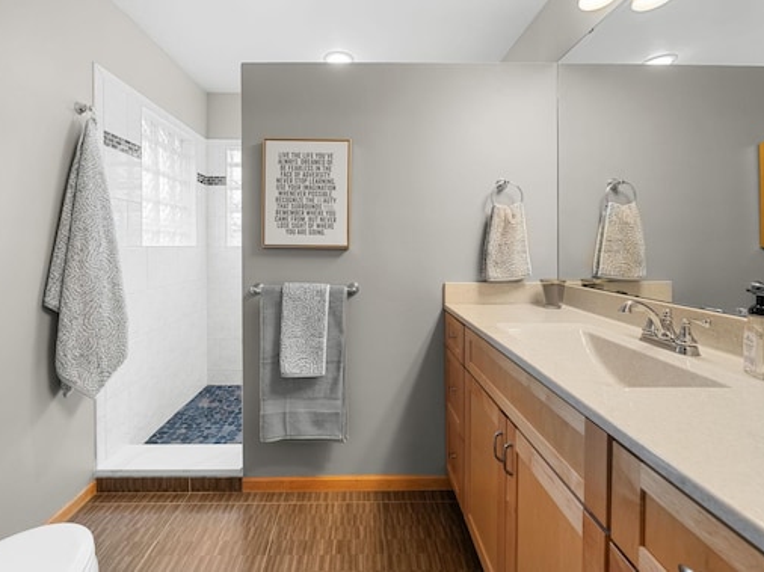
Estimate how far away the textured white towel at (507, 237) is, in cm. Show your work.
Edge pixels: (504, 203), (507, 282)
Real size ≈ 36.8 cm
Size in pixels = √((507 - 504)² + (282 - 203)²) = 79 px
Focal length ≈ 410 px
Distance = focal length · real size / size in pixels = 410 · 36.8 / 79 = 191.0 cm
